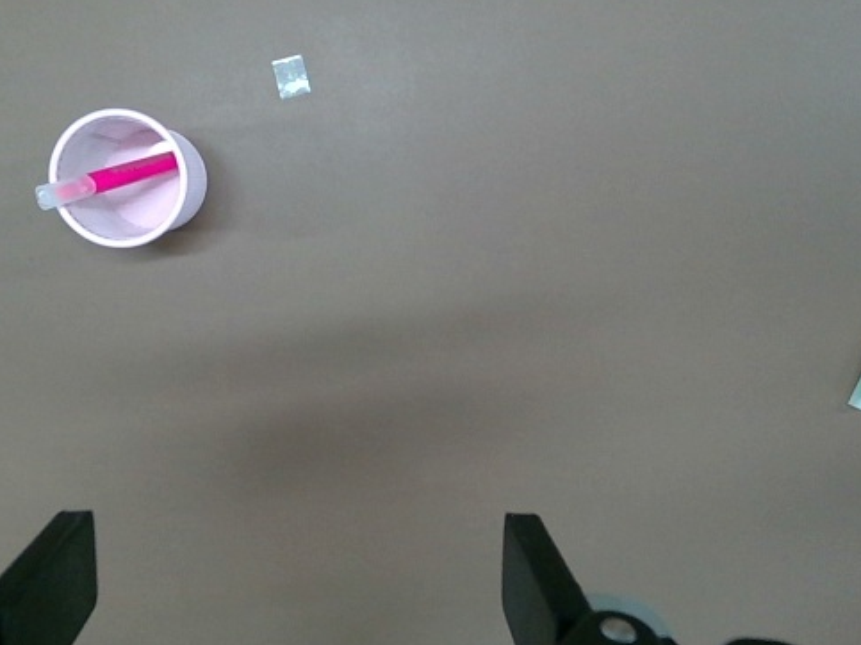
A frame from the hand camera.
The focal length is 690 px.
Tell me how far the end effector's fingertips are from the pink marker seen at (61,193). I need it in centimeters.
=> 34.3 centimeters, roughly.
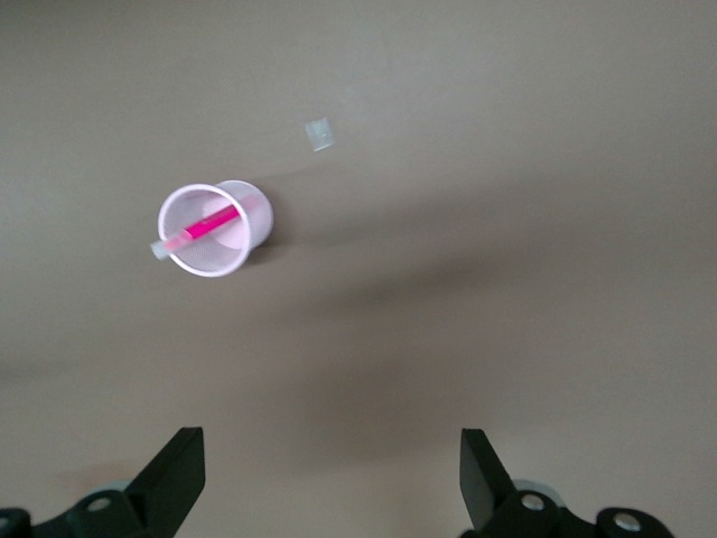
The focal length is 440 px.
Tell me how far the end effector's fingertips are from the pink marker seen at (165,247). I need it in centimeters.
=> 31.9 centimeters, roughly.
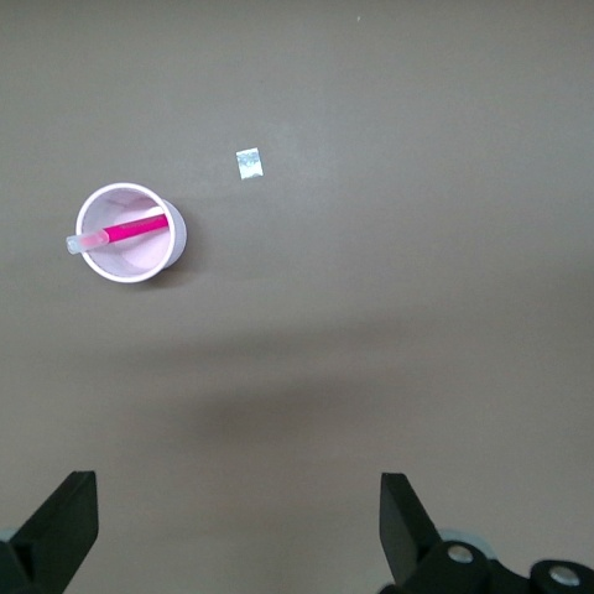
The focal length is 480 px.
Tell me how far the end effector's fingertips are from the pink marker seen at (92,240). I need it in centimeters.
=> 32.7 centimeters, roughly.
